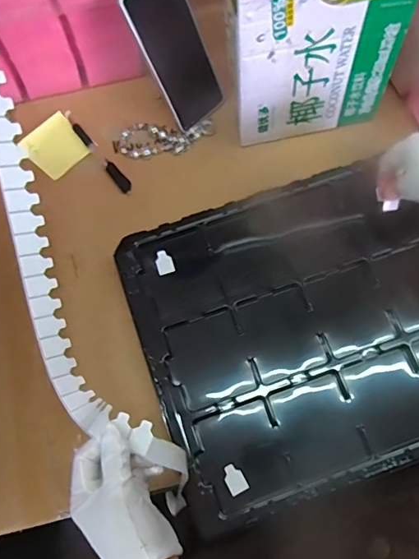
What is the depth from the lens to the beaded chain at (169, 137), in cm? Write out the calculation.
Edges: (112, 143), (212, 134)
Real size parallel to the image plane ≈ 13.1 cm
Apparent size = sqrt((212 - 112)^2 + (143 - 134)^2) = 100 px
Focal length ≈ 460 px
Depth = focal length * real size / apparent size = 460 * 13.1 / 100 = 60.3 cm
